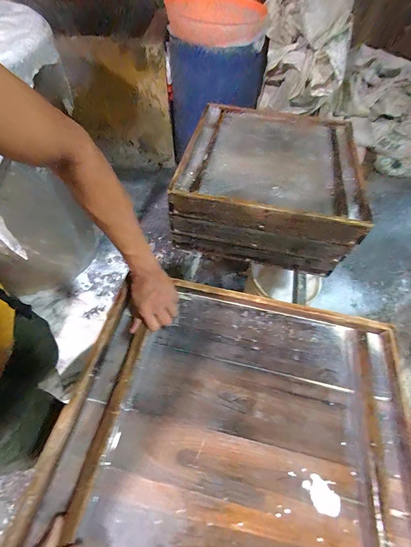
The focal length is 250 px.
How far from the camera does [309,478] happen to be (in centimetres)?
37.9

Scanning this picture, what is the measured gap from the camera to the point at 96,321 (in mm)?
1304

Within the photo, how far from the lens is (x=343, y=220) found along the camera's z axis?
0.65m

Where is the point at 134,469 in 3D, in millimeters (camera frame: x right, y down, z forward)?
(-105, 291, 375)

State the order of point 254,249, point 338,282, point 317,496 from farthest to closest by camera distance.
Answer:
point 338,282 → point 254,249 → point 317,496

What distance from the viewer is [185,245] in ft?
2.89

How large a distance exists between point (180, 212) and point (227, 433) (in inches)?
22.52

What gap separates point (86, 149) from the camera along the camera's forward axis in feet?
1.13

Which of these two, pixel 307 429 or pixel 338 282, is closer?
pixel 307 429

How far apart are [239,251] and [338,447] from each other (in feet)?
1.89

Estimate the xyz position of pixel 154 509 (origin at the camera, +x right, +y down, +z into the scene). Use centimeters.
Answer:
(-7.2, 33.2, 35.5)

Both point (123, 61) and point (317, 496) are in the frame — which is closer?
point (317, 496)

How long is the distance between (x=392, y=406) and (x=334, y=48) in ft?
4.35

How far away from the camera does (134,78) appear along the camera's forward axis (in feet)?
4.64

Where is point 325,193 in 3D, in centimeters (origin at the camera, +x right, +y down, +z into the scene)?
(35.5, -23.8, 75.0)

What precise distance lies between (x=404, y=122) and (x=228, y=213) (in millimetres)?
1779

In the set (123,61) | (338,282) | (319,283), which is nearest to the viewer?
(319,283)

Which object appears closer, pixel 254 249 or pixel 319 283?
pixel 254 249

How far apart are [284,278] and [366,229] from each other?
1.245 ft

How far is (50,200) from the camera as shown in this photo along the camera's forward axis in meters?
1.05

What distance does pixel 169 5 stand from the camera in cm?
126.3

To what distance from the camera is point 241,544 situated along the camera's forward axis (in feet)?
1.11

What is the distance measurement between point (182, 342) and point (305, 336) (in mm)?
244
